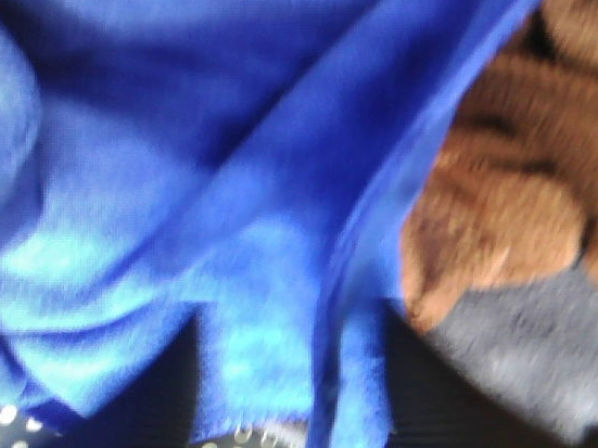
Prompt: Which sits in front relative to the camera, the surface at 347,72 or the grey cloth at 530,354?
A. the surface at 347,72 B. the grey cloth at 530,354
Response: A

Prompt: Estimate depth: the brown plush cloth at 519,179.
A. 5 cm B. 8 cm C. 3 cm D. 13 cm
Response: D

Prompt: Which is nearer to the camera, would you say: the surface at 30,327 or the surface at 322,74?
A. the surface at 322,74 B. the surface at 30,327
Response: A

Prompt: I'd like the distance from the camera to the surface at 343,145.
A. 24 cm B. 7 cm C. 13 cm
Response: C

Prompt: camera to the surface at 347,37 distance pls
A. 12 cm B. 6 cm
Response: A

